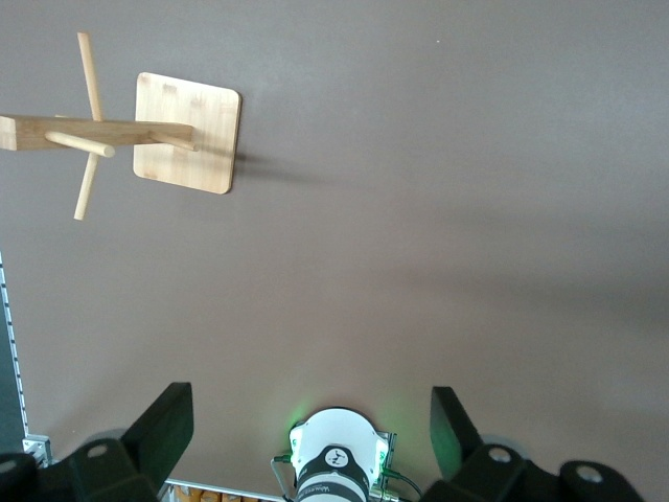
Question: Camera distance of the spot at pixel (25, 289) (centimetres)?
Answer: 75.1 cm or so.

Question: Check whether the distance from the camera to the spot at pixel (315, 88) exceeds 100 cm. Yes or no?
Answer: No.

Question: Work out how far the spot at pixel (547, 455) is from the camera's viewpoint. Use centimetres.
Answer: It's 75.5 cm away.

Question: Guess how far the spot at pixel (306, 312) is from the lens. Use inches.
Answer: 28.1 in.

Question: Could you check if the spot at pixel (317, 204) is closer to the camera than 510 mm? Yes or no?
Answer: No.

